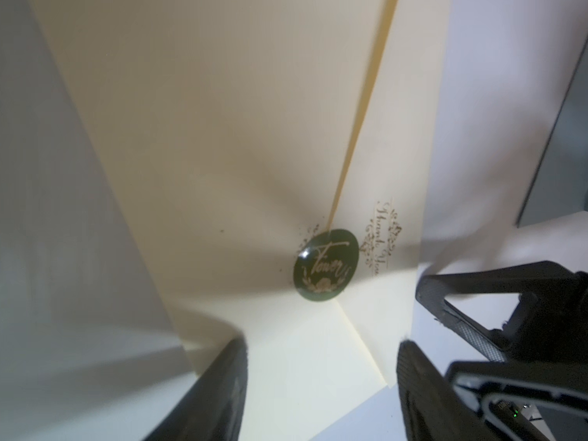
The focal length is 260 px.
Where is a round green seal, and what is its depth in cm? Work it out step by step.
Location: (325, 267)
Opposite edges: (302, 295), (351, 233)
Apparent span = sqrt((351 - 302)**2 + (295 - 233)**2) = 79 px
Real span ~ 3.1 cm
Depth = focal length * real span / apparent span = 260 * 3.1 / 79 = 10.2 cm
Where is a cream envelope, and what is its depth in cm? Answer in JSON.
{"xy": [214, 71], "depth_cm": 6.4}
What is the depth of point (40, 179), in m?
0.06
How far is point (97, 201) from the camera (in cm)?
6.3
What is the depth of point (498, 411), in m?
0.11
